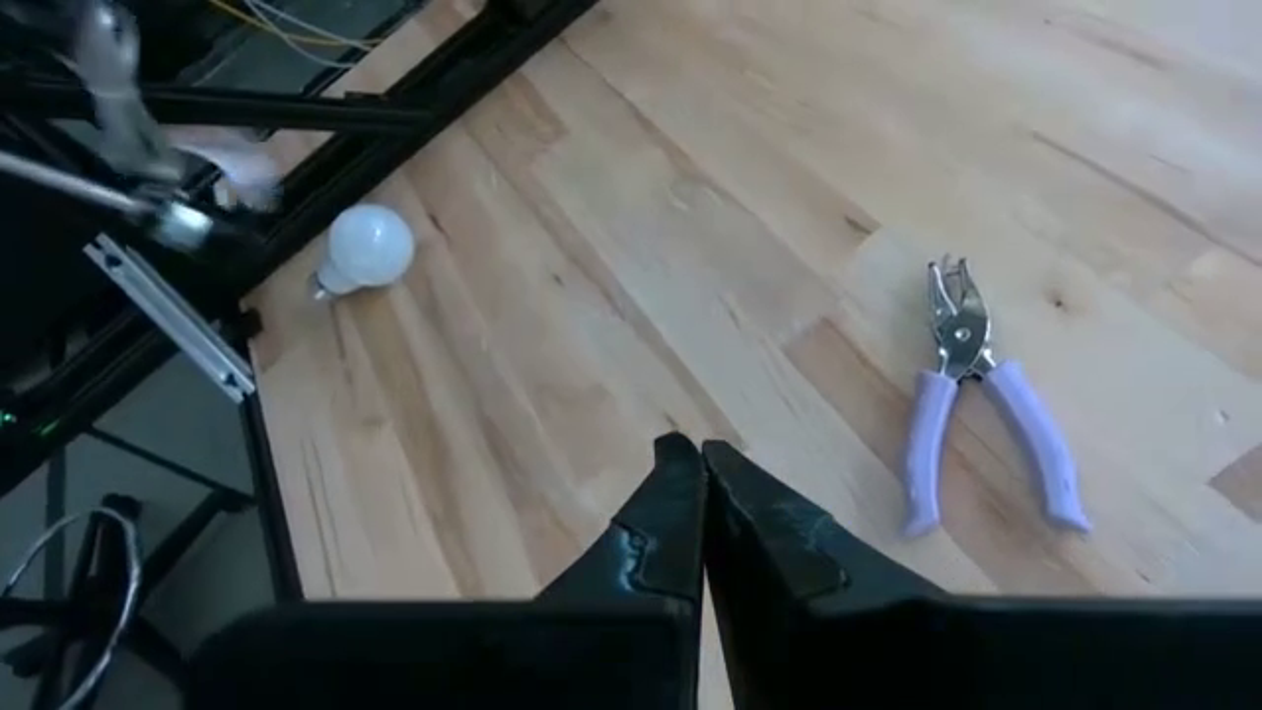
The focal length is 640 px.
Find the lightbulb. Give the pixel, then the depth in cm. It may not be in the frame, in which case answer None.
<363, 251>, 45.0cm
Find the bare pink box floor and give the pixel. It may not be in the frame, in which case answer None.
None
